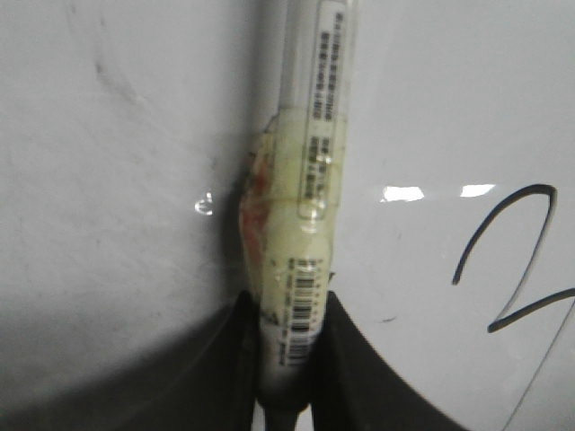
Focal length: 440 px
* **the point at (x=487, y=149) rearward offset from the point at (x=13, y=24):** 5.7cm
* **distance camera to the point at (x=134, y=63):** 10.5cm
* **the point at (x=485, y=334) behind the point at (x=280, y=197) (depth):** 7.6cm
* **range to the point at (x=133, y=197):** 11.1cm
